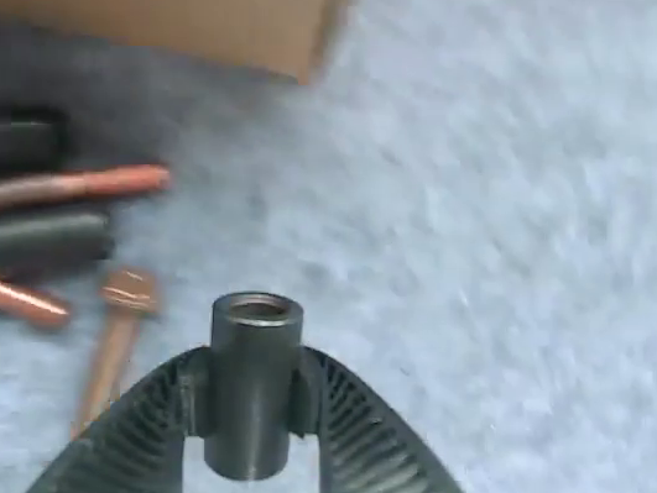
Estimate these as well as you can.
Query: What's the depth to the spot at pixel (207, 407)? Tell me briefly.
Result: The spot at pixel (207, 407) has a depth from the camera of 11.5 centimeters.
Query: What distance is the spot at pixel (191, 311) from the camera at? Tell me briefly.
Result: The distance between the lens and the spot at pixel (191, 311) is 17.4 centimeters.
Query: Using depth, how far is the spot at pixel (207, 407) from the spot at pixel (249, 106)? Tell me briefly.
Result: Between the spot at pixel (207, 407) and the spot at pixel (249, 106), the distance is 10.0 centimeters.
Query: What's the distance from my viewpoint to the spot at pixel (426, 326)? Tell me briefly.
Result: The camera sees the spot at pixel (426, 326) at a depth of 17.9 centimeters.
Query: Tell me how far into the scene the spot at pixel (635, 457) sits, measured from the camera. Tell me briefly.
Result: The distance from the camera to the spot at pixel (635, 457) is 18.3 centimeters.
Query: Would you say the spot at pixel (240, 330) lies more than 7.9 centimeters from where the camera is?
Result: Yep.
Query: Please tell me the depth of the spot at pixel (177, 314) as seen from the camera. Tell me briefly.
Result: From where the picture was taken, the spot at pixel (177, 314) is about 17.3 centimeters away.
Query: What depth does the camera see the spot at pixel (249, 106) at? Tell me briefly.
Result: In camera coordinates, the spot at pixel (249, 106) has a depth of 17.8 centimeters.
